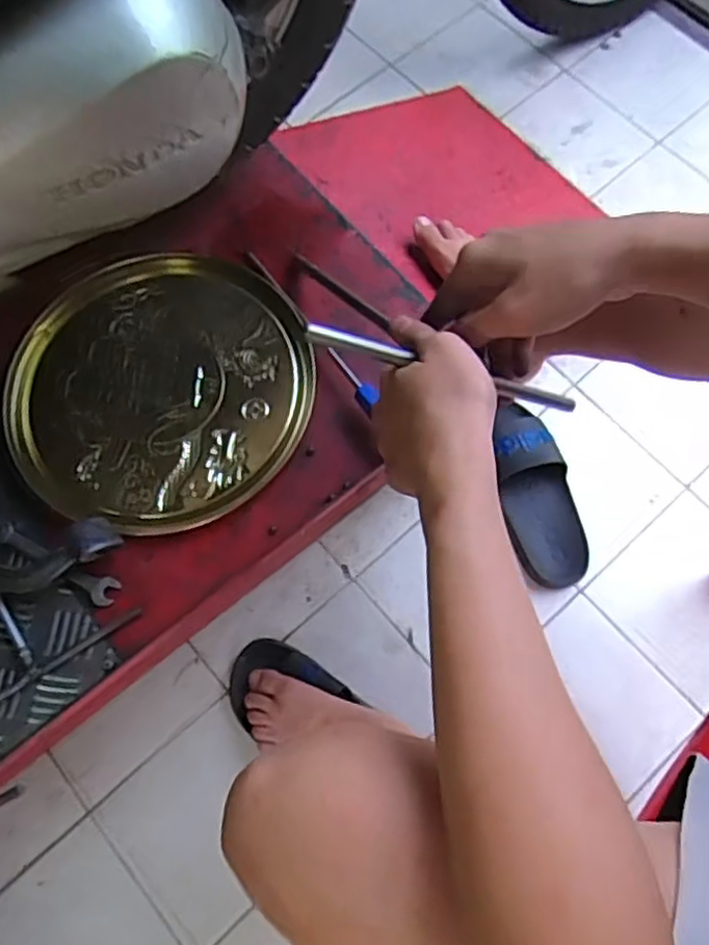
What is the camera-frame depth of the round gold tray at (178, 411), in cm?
62.4
